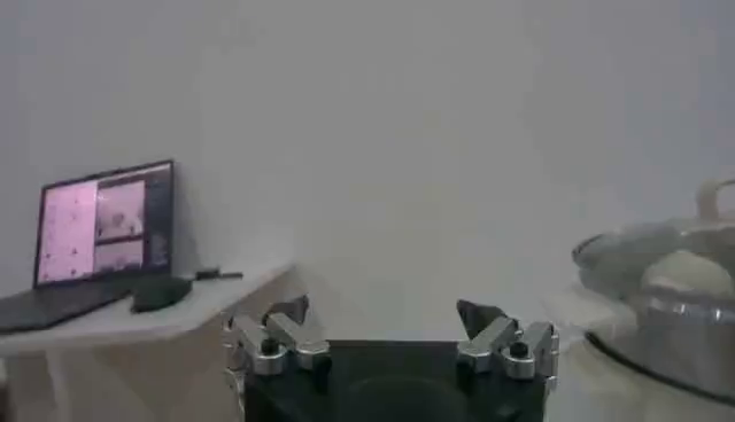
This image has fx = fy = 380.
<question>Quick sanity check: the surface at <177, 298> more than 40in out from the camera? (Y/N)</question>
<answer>N.</answer>
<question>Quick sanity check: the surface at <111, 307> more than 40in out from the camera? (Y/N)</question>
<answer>N.</answer>
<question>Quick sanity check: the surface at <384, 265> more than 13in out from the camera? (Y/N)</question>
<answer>Y.</answer>
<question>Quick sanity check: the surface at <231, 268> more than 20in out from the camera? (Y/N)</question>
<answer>Y.</answer>
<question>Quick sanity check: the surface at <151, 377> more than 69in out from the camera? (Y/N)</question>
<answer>N.</answer>
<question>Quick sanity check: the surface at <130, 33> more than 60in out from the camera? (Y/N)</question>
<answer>N.</answer>
